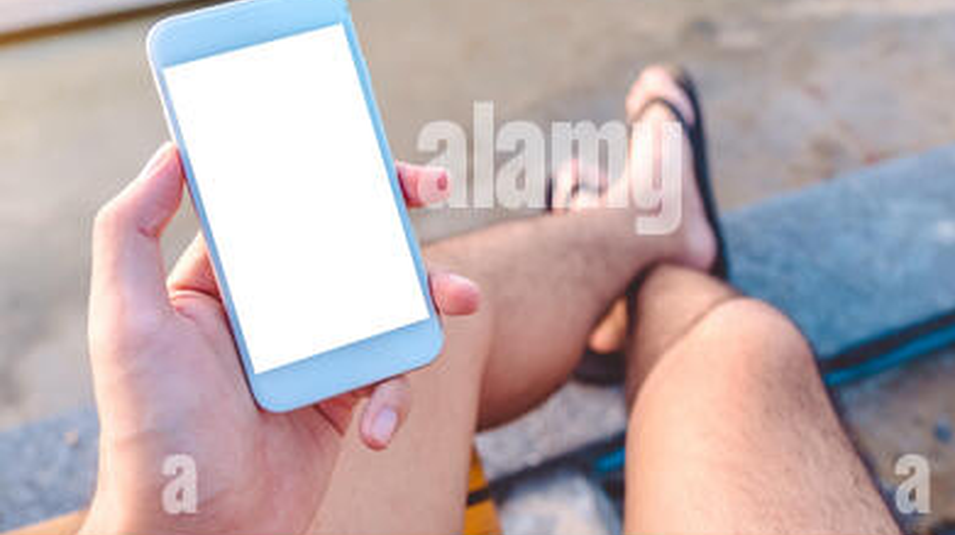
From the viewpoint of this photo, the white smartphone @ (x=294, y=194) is 14 in away.
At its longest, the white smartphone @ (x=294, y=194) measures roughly 5 in.
